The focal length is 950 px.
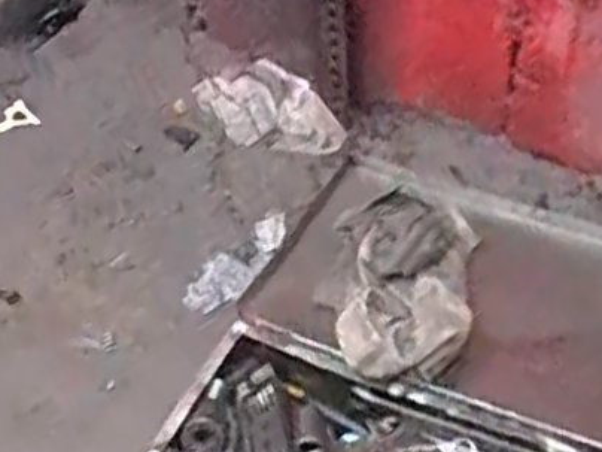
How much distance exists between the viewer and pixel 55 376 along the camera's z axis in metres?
0.943

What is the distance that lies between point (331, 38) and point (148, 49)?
270 millimetres

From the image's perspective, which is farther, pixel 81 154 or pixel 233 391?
pixel 81 154

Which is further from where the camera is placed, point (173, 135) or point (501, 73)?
point (173, 135)

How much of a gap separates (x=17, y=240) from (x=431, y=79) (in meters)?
0.492

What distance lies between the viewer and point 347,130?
112.2 cm

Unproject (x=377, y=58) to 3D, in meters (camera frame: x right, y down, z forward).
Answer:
(0.087, -0.189, 1.075)

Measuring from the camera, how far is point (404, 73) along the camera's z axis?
1069mm

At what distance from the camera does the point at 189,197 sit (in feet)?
3.505

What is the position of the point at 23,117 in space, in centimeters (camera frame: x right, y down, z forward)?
(-34.3, -13.4, 115.6)

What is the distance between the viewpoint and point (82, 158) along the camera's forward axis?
1151mm

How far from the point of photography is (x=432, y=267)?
827 mm

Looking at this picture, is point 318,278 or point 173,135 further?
point 173,135

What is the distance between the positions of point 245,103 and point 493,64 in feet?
0.985

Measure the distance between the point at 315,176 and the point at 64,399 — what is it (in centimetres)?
36.0

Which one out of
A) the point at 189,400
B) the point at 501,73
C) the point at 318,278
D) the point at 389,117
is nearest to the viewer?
the point at 189,400

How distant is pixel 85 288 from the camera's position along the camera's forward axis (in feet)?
3.304

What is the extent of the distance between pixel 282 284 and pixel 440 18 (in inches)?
13.32

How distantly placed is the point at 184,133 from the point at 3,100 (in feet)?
0.910

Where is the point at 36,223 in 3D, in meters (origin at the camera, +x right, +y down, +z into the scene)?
(-0.299, -0.003, 1.060)

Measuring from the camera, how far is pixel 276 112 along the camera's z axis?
111.1cm

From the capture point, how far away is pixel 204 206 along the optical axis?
41.70 inches

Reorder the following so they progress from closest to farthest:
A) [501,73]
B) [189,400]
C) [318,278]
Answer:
[189,400] → [318,278] → [501,73]
